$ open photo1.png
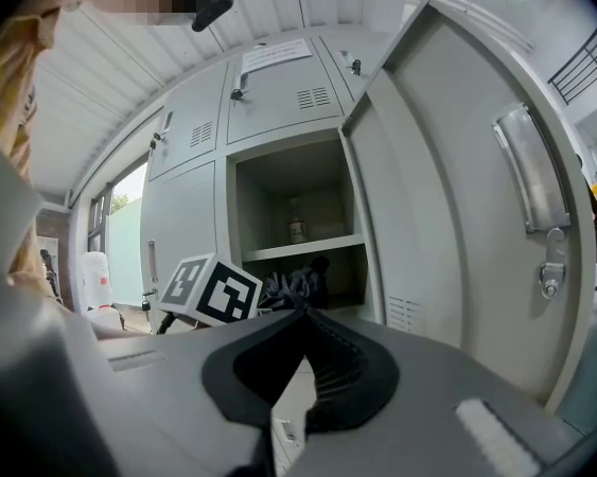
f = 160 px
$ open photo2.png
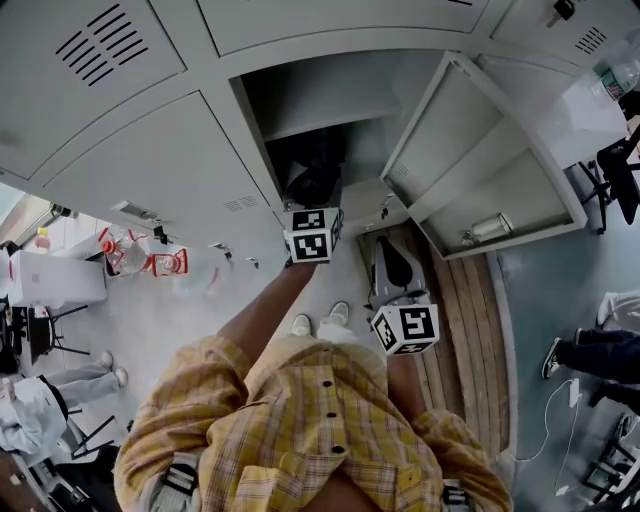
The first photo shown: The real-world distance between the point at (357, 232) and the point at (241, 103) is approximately 0.43 m.
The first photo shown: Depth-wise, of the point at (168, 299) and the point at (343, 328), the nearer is the point at (343, 328).
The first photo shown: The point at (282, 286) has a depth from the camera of 0.30 m.
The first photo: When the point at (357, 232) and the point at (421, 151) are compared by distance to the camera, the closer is the point at (421, 151).
